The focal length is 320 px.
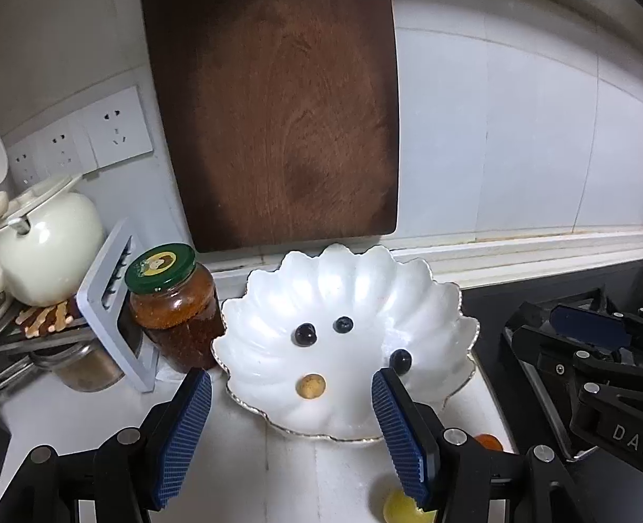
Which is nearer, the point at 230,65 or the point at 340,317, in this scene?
the point at 230,65

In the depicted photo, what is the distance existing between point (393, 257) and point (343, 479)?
285 millimetres

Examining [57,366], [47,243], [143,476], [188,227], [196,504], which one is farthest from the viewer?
[188,227]

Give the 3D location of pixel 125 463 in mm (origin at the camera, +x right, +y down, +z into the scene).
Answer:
(-47, 48, 56)

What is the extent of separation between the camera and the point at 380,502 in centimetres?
22.9

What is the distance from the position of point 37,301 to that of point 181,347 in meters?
0.189

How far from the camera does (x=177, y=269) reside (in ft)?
0.983

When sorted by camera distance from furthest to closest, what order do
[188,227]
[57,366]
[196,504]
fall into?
[188,227] > [57,366] > [196,504]

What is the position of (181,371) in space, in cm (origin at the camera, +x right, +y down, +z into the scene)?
(-17.5, 13.6, 36.0)

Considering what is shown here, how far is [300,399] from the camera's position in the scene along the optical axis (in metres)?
0.318

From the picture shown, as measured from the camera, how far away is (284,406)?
11.87 inches

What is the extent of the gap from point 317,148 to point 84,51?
32.6 cm

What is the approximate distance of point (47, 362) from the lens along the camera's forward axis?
0.878 ft

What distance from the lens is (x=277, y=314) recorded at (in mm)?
406

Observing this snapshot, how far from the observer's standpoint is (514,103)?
0.359 meters

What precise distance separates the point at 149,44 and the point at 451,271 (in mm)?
521

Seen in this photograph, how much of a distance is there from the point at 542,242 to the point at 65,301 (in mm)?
732

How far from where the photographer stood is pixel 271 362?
360mm

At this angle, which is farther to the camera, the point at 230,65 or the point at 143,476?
the point at 230,65

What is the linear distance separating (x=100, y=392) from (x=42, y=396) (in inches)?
4.89

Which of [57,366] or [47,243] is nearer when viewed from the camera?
[47,243]

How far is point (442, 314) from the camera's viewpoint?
36.9cm

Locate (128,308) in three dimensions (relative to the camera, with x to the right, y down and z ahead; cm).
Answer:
(-22.2, 5.1, 32.1)
